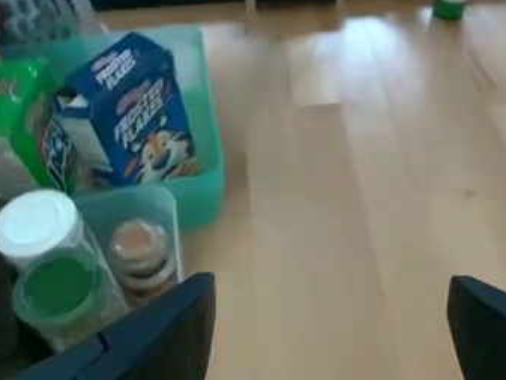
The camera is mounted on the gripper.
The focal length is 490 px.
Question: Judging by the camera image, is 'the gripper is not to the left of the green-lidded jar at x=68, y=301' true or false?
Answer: true

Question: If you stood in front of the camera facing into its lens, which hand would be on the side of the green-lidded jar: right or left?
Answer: right

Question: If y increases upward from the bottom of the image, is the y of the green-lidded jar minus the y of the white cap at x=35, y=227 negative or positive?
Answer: negative

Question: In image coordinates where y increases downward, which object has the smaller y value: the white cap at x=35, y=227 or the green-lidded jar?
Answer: the white cap

